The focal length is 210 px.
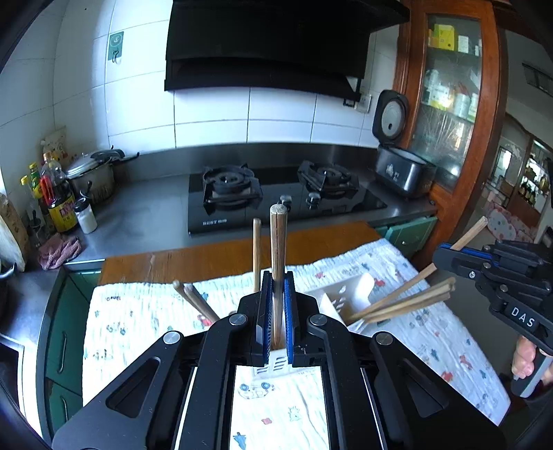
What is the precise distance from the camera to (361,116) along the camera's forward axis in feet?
3.393

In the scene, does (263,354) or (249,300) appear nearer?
(263,354)

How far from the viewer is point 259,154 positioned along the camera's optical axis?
961 mm

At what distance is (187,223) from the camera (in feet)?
1.946

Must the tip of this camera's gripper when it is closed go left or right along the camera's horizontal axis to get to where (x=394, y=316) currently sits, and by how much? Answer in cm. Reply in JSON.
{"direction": "right", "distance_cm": 13.8}

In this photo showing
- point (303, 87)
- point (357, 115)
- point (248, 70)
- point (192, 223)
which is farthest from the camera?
point (357, 115)

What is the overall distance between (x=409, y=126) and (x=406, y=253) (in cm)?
72.1

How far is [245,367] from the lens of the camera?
27.7cm

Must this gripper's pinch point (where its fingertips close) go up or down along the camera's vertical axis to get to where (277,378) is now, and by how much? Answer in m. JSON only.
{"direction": "down", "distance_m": 0.204}

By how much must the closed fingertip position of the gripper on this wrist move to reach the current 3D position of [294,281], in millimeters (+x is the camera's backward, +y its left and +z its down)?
(-308, -34, 87)

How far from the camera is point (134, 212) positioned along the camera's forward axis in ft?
2.006

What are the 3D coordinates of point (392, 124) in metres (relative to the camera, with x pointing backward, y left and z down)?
(-0.937, -0.608, -0.532)

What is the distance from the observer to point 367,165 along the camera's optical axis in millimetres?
1210

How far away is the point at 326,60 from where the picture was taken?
71.5cm

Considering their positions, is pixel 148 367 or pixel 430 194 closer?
pixel 148 367

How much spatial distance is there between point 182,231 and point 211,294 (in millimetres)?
255

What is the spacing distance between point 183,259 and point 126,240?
0.220m

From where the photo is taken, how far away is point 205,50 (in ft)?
1.824

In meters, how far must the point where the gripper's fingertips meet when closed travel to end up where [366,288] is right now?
0.200

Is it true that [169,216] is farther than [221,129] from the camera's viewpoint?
No

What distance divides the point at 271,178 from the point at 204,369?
2.884 ft

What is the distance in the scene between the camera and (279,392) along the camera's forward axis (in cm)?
24.7

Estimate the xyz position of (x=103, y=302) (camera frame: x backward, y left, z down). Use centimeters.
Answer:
(-31.5, 37.4, 16.7)

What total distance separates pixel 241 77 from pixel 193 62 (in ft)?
0.683

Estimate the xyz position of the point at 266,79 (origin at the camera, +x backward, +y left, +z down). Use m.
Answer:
(-0.734, 0.051, -0.596)

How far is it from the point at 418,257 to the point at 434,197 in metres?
0.347

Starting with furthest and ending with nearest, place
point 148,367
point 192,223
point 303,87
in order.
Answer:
point 303,87 > point 192,223 > point 148,367
